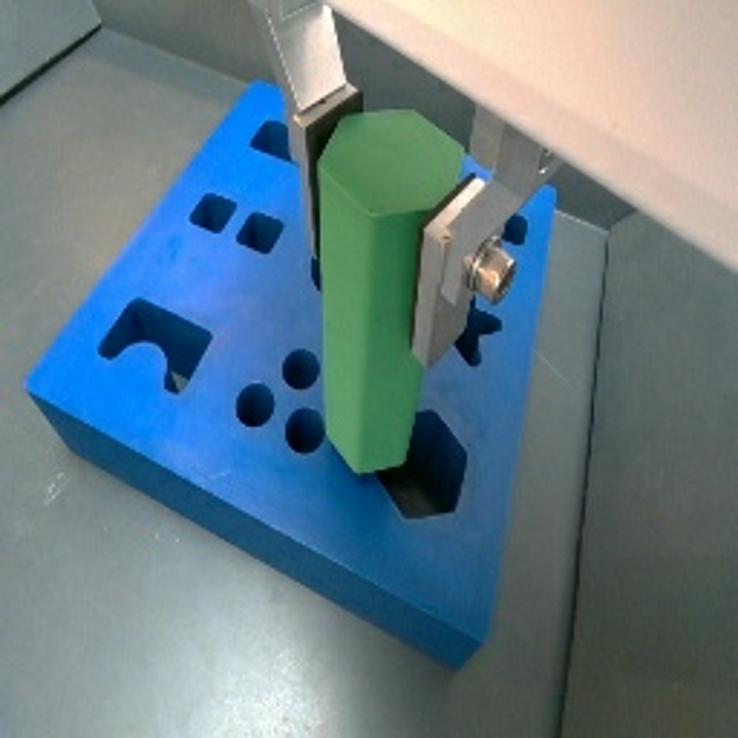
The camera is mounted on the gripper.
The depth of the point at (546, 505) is 25 cm.
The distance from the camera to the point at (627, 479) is 24 cm.
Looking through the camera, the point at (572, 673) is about 21 cm away.
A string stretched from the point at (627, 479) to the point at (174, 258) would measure 26 cm.
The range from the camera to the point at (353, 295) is 13 cm.
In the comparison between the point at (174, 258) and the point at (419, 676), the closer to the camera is the point at (419, 676).
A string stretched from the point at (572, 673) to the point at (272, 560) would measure 15 cm.
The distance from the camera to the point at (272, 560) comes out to 22 cm.
